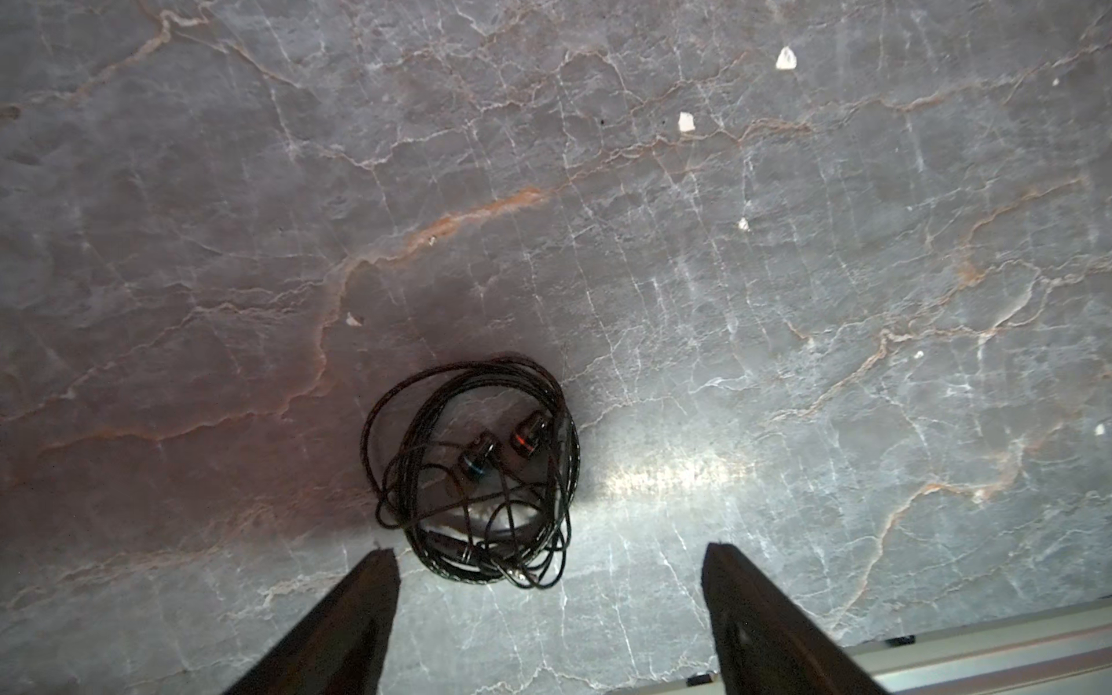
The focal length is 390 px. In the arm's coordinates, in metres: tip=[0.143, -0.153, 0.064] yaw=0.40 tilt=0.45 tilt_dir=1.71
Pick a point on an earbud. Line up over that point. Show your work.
Earbud: pixel (530, 430)
Where the gripper would land: (534, 481)
Gap right in the picture ≈ -0.001 m
Gap up in the picture ≈ 0.018 m
Picture right, in the arm's axes = (cos(yaw), sin(yaw)) = (cos(0.40), sin(0.40)) = (0.921, 0.389)
Picture up, in the arm's axes = (-sin(yaw), cos(yaw)) = (-0.389, 0.921)
Move = gap right × picture right + gap up × picture up = -0.001 × (0.921, 0.389) + 0.018 × (-0.389, 0.921) = (-0.008, 0.016) m
New position = tip + move = (0.143, -0.153) + (-0.008, 0.016) = (0.135, -0.137) m
Length of the move = √((-0.008)² + 0.016²) = 0.018 m
Lined up already (within 0.02 m)? 0.018 < 0.02, so yes
